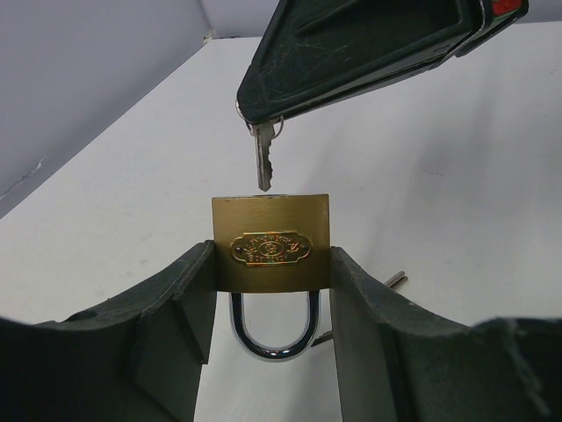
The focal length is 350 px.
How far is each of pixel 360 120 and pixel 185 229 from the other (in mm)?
227

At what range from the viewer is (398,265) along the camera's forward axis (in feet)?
0.85

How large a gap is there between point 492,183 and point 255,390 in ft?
0.81

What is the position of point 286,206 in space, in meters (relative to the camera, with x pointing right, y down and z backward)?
(0.001, -0.003, -0.136)

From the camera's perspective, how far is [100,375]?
0.185 ft

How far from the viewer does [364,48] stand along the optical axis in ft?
0.38

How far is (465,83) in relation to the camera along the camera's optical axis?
389mm

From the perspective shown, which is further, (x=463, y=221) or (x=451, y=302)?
(x=463, y=221)

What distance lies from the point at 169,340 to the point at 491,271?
232 mm

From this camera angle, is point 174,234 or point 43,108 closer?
point 174,234

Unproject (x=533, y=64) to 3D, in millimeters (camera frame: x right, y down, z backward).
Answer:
(279, -168, -380)

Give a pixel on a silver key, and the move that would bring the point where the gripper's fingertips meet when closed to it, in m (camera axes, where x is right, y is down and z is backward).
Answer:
[262,158], offset (-0.004, -0.039, 0.010)

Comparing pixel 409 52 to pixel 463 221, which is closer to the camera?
pixel 409 52

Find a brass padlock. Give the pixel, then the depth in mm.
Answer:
(271, 242), 137 mm

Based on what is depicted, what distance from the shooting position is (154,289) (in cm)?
9.3

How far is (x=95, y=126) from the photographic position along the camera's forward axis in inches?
22.39

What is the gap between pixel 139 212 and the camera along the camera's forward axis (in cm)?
38.0

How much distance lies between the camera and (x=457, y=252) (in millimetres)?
253

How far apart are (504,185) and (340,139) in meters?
0.17
